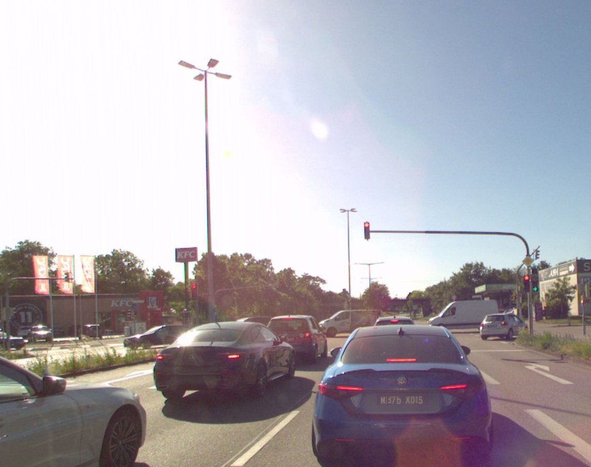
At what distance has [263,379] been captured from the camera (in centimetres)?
988

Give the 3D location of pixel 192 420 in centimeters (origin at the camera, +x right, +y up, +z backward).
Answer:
(-148, -276, -764)

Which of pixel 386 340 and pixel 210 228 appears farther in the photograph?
pixel 210 228

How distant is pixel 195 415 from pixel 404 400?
464 centimetres

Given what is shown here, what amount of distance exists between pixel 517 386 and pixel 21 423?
8.65 m

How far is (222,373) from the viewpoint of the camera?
29.2ft

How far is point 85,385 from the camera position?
4878 millimetres

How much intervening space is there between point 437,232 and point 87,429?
21537 mm

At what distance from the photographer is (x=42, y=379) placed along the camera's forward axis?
4.42 metres

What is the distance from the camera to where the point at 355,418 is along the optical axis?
4434mm

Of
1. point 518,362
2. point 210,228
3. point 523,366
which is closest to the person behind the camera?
point 523,366

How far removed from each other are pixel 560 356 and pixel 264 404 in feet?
37.9

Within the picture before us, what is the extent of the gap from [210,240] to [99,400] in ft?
75.4

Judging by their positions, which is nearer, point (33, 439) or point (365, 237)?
point (33, 439)

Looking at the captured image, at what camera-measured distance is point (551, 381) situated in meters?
10.0

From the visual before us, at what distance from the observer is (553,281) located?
58.3m

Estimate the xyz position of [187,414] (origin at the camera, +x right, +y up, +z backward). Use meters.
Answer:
(-1.64, -2.80, -8.07)

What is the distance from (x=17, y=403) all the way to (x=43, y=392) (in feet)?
1.38

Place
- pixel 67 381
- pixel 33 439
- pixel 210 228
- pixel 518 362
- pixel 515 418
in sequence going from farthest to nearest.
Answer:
pixel 210 228
pixel 518 362
pixel 515 418
pixel 67 381
pixel 33 439

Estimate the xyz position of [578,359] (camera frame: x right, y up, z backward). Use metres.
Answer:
(8.60, -3.67, -13.71)

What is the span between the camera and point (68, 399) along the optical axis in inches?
178

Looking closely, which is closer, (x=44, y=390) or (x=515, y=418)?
(x=44, y=390)

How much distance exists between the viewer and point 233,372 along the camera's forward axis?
29.3 feet
